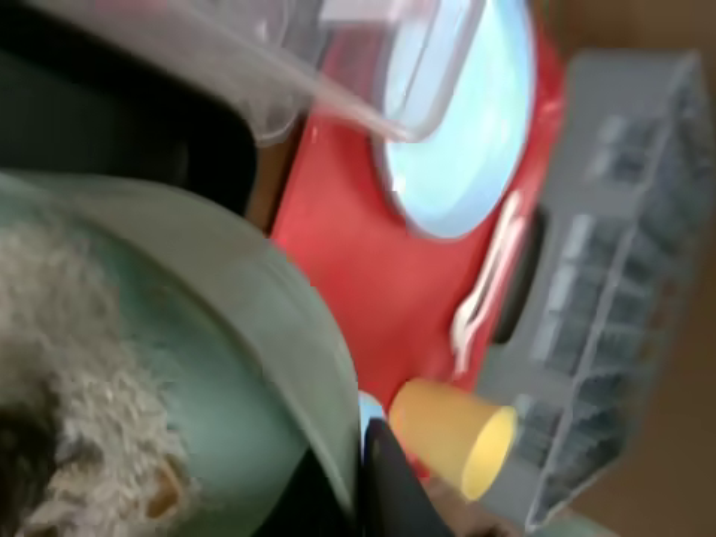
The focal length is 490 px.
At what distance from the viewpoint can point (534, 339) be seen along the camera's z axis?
48.0 cm

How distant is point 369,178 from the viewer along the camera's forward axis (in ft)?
1.01

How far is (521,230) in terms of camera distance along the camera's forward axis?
46.2cm

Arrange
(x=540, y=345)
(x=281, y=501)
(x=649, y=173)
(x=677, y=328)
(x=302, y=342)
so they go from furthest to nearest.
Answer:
(x=677, y=328), (x=540, y=345), (x=649, y=173), (x=302, y=342), (x=281, y=501)

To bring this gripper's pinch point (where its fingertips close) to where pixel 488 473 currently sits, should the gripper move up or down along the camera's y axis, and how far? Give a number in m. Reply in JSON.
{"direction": "down", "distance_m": 0.133}

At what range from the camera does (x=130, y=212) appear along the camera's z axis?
0.08 metres

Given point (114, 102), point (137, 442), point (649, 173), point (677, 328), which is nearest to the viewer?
point (137, 442)

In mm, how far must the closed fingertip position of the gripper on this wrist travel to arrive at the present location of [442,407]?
306

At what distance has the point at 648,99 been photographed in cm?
43.9

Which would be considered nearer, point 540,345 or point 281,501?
point 281,501

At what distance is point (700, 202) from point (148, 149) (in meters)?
0.89

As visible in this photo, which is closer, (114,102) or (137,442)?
(137,442)

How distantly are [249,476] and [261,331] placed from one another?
0.184 feet

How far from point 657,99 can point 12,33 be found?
0.48 m

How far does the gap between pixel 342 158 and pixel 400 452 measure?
0.23 meters

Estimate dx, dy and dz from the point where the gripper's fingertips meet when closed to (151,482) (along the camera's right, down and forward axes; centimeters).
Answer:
(-4.8, 1.7, 1.9)

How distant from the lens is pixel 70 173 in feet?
0.60

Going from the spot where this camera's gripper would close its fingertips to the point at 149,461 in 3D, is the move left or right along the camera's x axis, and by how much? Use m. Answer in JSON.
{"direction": "left", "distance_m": 0.049}

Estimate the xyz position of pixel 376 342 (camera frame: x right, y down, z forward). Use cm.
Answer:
(1.4, 5.5, 36.4)

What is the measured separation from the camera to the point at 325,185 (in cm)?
28.4

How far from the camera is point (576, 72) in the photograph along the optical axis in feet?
1.57

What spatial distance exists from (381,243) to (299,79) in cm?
20.8

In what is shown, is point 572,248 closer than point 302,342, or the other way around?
point 302,342

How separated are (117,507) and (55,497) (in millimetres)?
14

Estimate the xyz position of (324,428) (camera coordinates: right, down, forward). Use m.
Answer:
(-0.005, 0.025, 0.075)

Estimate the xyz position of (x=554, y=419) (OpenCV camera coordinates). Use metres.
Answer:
(0.189, 0.146, 0.463)

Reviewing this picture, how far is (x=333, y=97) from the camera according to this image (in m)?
0.15
